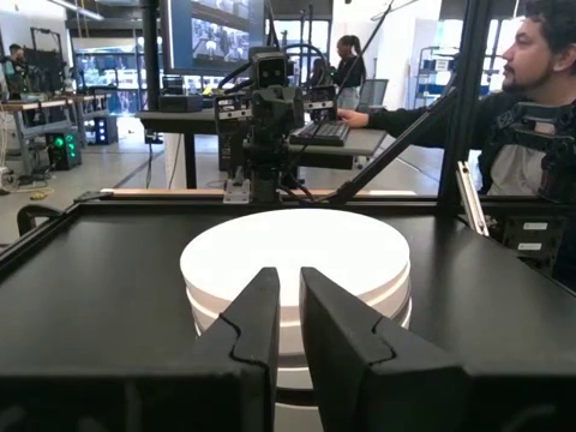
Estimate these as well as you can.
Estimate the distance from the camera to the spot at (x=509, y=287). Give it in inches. 20.2
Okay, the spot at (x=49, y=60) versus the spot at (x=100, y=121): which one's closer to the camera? spot at (x=49, y=60)
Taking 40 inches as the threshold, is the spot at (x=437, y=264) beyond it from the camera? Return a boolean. False
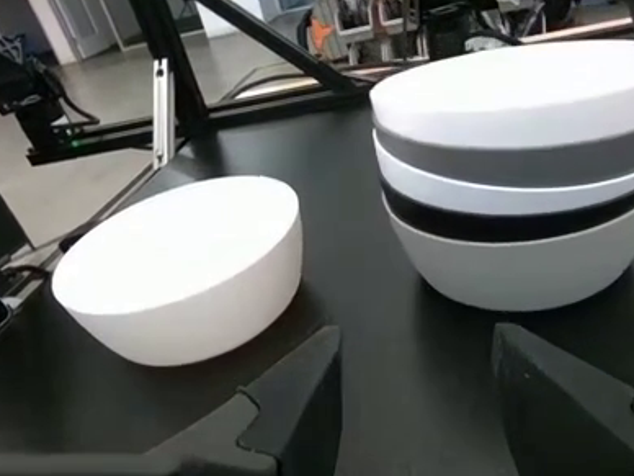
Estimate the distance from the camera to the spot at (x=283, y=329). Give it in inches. 12.9
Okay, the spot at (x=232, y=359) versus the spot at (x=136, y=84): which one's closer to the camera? spot at (x=232, y=359)
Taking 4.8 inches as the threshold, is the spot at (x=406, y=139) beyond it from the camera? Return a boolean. True
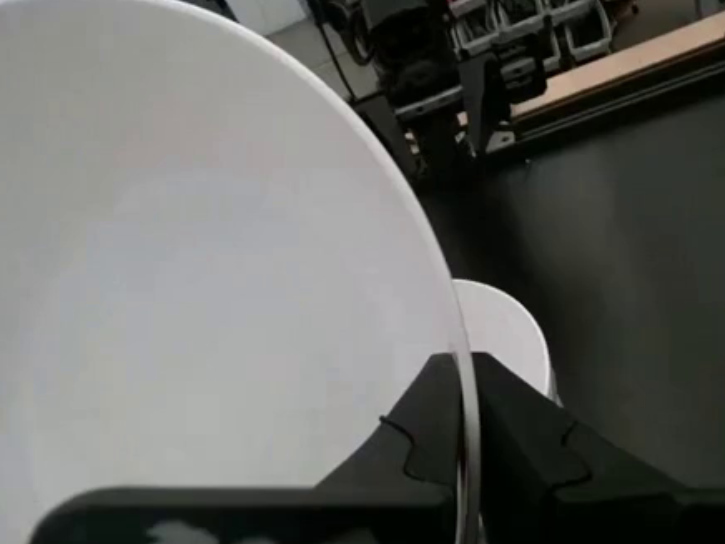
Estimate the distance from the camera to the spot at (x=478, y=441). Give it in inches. 3.3
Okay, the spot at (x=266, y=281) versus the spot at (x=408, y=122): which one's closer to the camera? spot at (x=266, y=281)
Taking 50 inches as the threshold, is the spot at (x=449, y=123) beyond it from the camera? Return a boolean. False
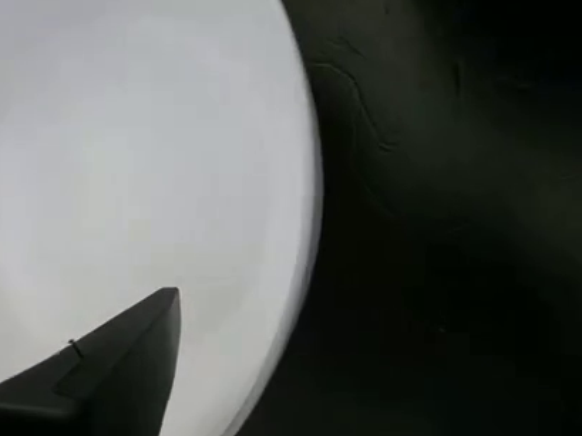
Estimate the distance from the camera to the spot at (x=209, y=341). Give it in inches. 5.3
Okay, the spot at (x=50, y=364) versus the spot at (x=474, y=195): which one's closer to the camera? spot at (x=50, y=364)
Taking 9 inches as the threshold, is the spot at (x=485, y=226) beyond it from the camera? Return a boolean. False
